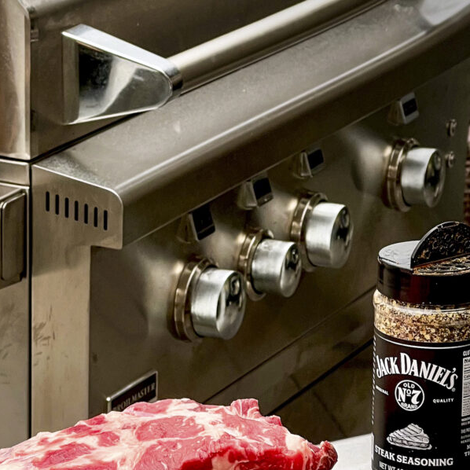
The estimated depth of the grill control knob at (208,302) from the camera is 1.26 meters.
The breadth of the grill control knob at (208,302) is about 0.05 meters.
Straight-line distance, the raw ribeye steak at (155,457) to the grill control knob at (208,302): 0.30 meters.
